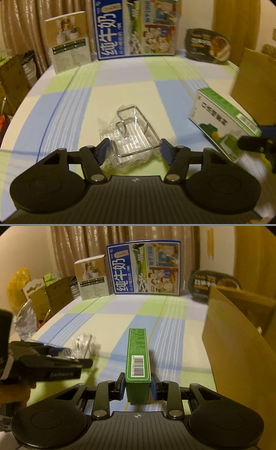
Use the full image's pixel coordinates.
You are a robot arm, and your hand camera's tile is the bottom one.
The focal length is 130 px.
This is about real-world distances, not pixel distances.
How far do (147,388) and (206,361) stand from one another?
0.159m

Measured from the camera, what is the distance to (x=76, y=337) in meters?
0.317

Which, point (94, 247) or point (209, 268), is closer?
point (209, 268)

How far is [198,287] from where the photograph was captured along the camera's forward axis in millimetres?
383

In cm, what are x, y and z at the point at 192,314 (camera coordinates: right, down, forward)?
(16.2, -9.2, 35.4)

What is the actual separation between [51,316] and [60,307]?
12.9cm

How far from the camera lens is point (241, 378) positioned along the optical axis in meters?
0.107

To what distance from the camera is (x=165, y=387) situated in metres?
0.097

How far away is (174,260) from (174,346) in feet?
1.046

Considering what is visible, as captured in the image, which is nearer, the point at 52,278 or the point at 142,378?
the point at 142,378

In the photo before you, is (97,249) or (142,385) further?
(97,249)

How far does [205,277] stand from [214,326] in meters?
0.278

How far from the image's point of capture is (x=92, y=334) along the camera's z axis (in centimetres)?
32.3

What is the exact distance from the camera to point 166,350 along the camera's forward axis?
0.257 m

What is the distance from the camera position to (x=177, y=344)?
0.873 ft

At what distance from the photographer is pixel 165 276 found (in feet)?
1.370

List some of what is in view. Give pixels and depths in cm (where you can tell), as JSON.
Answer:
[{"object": "long green box", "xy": [138, 357], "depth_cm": 13.6}, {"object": "white product box", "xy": [93, 278], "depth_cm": 45.8}, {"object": "open brown cardboard box", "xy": [233, 350], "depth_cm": 13.1}, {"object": "blue milk carton case", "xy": [145, 267], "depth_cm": 41.2}, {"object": "black meal bowl", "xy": [207, 283], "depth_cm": 36.1}, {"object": "packet", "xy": [84, 343]}]

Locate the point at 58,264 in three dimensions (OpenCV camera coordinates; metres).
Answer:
(-1.075, -1.106, 1.260)
